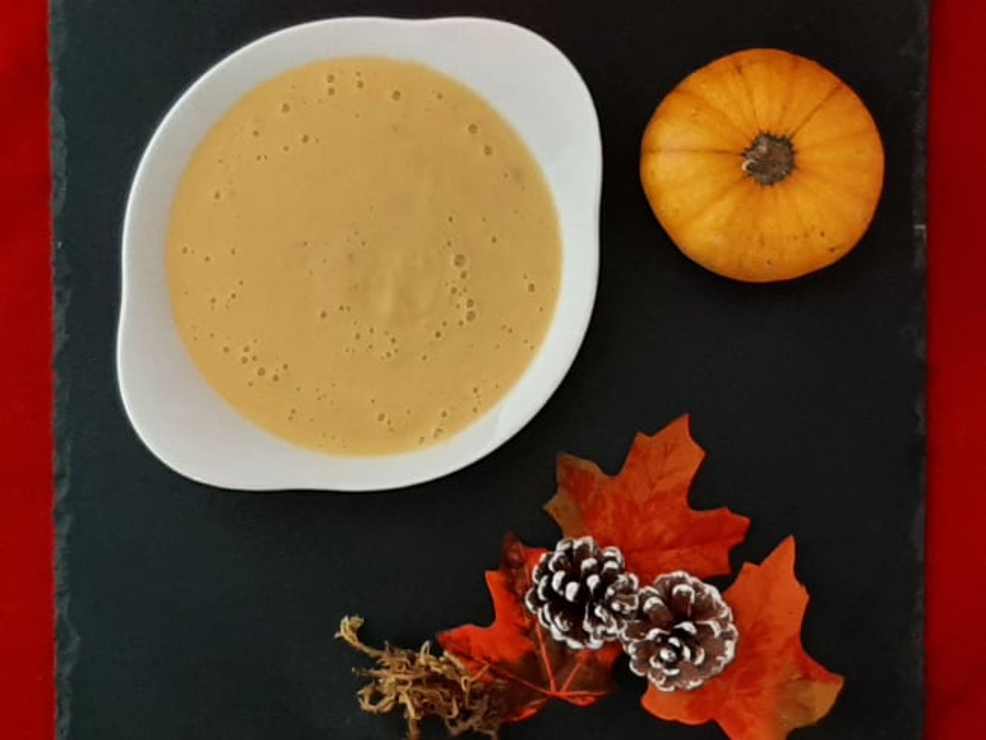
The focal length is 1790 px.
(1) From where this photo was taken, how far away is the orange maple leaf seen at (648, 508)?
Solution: 62.9 cm
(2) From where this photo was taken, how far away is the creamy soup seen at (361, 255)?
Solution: 61.2 cm
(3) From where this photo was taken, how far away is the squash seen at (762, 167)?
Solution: 58.5 cm
